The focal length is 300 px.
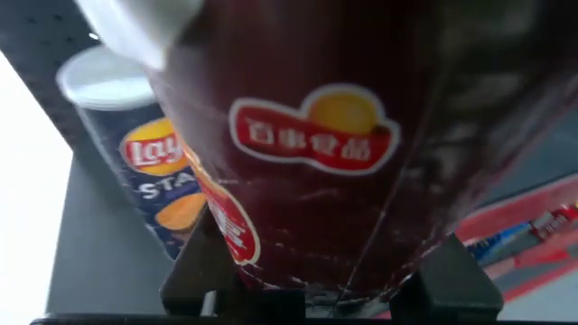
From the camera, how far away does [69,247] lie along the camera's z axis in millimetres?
302

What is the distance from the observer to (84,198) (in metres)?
0.35

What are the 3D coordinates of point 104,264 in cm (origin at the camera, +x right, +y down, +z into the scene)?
(-18.3, 9.8, 29.1)

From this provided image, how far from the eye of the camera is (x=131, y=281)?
0.28 meters

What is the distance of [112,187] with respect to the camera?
35.6cm

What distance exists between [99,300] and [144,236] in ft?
0.23

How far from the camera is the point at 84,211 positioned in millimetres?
333

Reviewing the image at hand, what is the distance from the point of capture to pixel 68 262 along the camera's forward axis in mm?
292

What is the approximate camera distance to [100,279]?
0.924 ft

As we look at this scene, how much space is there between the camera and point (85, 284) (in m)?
0.28

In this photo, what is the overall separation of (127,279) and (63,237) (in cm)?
9.3

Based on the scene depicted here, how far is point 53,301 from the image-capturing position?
0.27 meters

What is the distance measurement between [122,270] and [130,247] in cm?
2.4

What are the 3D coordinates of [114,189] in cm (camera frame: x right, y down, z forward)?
(-21.1, 2.7, 35.5)

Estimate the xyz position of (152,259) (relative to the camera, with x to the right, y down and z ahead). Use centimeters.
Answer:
(-13.8, 9.5, 29.8)
